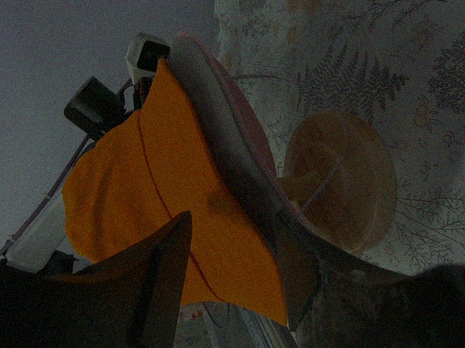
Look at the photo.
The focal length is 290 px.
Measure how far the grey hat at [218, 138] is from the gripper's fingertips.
Looks like 2 inches.
